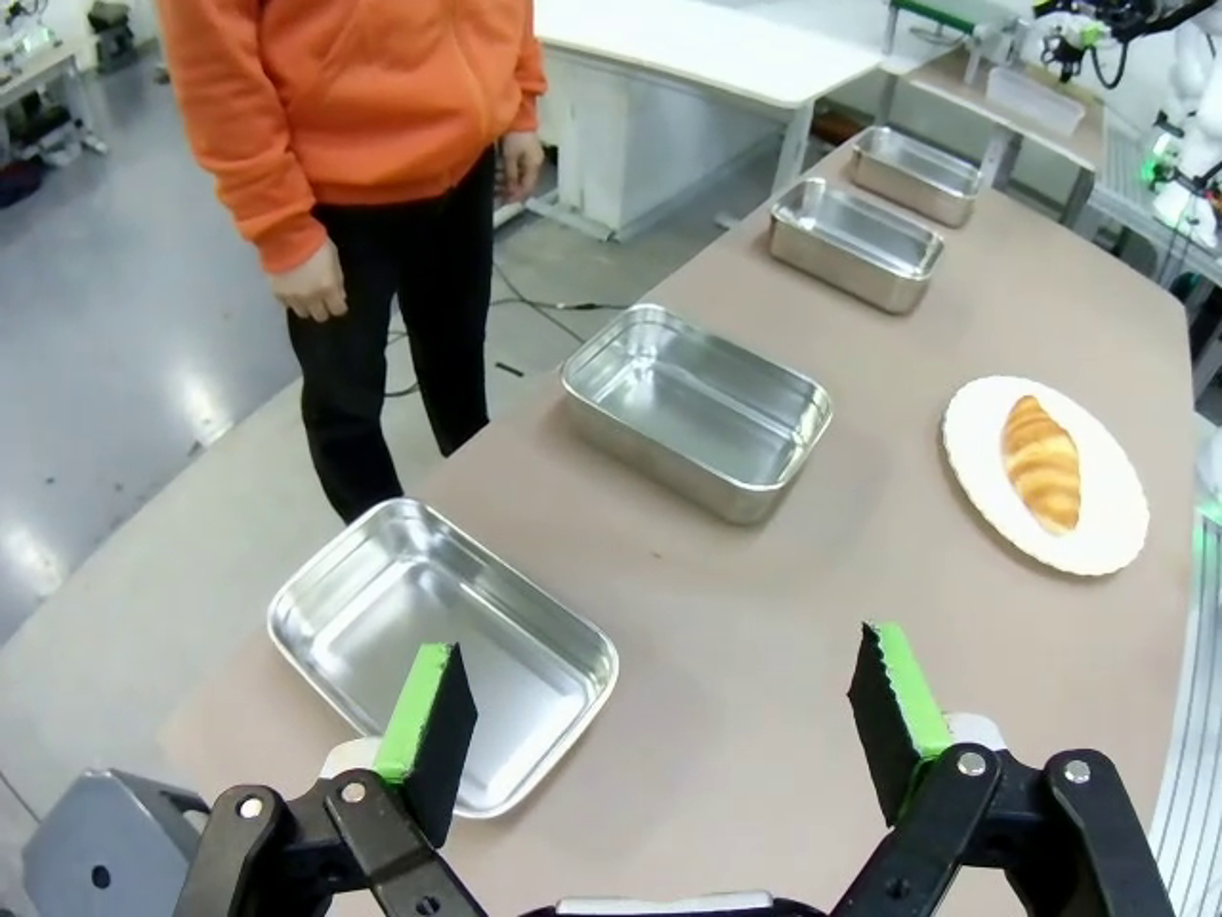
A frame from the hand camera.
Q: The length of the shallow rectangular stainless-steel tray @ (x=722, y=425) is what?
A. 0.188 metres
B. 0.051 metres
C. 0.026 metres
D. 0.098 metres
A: A.
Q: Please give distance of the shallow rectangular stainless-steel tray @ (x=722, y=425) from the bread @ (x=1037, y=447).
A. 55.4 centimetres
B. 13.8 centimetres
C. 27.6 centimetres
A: C.
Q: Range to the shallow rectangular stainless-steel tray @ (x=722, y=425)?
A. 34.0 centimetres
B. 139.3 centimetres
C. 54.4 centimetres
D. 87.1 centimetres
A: C.
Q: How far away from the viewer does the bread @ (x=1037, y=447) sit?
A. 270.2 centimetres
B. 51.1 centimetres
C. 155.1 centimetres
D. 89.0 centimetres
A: B.
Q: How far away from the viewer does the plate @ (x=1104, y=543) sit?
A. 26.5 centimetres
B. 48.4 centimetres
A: B.
